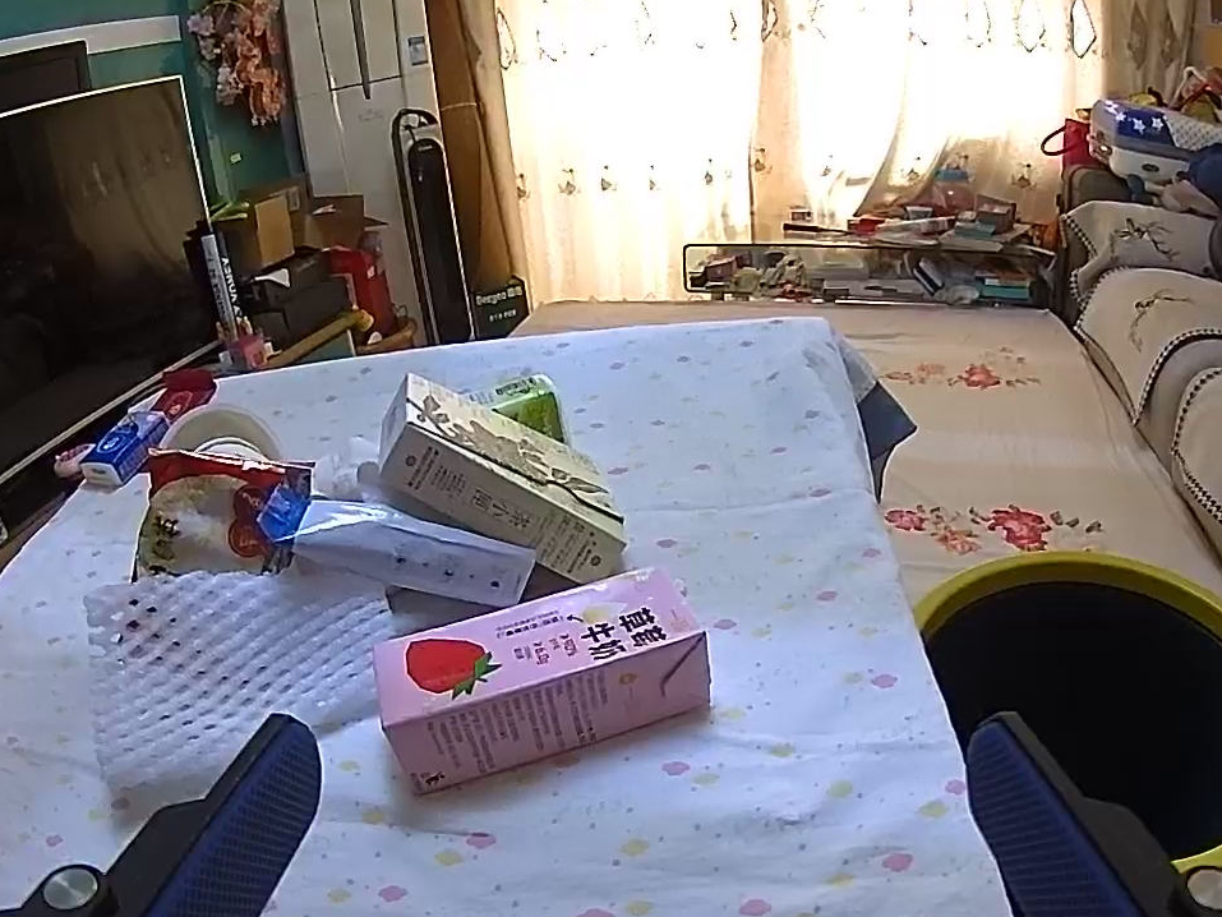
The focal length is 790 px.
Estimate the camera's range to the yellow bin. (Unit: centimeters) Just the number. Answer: 39
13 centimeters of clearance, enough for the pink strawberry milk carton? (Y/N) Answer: Y
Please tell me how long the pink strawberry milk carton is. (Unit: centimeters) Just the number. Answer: 12
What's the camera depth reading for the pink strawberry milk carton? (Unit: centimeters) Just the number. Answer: 28
